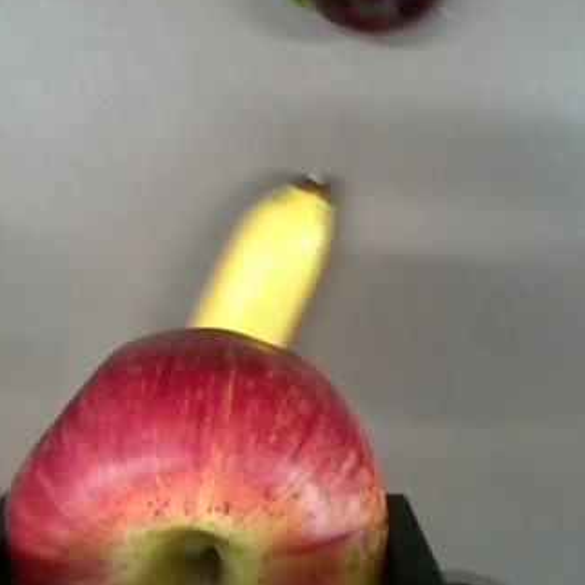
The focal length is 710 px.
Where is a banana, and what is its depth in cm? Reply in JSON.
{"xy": [266, 264], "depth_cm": 26.9}
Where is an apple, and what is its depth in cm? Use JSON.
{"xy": [197, 515], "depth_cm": 11.7}
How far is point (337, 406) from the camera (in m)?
0.132
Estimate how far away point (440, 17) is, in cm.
28.1
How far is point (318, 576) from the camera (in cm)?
11.9
